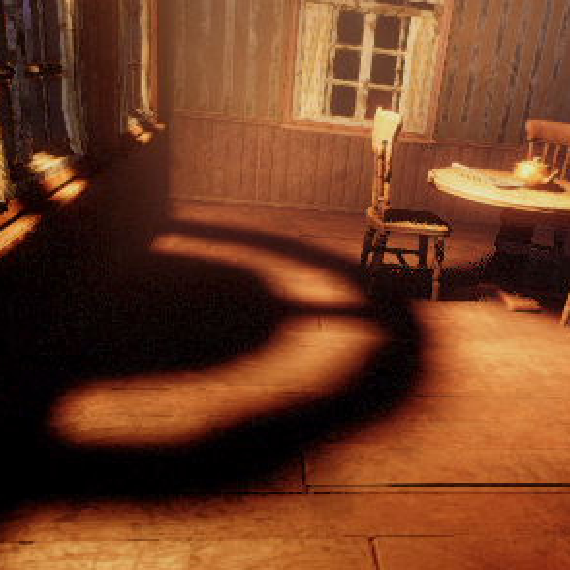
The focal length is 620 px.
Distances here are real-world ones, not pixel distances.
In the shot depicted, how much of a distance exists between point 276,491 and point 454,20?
17.7 ft

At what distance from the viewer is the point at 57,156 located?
2.88m

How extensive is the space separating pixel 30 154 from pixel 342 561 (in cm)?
193

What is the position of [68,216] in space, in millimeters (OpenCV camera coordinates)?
(-967, -307, 2997)

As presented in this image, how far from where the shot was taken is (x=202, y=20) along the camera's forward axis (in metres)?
6.05

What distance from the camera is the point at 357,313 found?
394 centimetres

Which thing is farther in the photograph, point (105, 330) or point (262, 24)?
point (262, 24)

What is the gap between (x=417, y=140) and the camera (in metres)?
6.34

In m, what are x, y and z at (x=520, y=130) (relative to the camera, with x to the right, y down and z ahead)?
(2.55, -1.65, 6.46)

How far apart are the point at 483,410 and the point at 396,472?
0.74 meters

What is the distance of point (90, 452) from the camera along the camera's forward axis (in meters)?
2.42

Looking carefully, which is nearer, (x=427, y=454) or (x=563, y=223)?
(x=427, y=454)

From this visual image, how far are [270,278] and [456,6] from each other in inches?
142

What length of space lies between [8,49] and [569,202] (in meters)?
3.14

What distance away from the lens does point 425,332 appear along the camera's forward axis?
372 centimetres

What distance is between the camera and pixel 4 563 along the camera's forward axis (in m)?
1.89

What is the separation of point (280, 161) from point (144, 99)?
1920mm

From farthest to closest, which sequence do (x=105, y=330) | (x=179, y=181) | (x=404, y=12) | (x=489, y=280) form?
(x=179, y=181), (x=404, y=12), (x=489, y=280), (x=105, y=330)

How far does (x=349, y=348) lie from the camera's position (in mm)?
3436

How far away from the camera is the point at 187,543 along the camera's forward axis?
198 cm

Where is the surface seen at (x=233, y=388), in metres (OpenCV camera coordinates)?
(-0.23, 0.49, 2.93)

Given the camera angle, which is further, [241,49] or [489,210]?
[489,210]

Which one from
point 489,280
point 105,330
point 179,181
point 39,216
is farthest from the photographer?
point 179,181
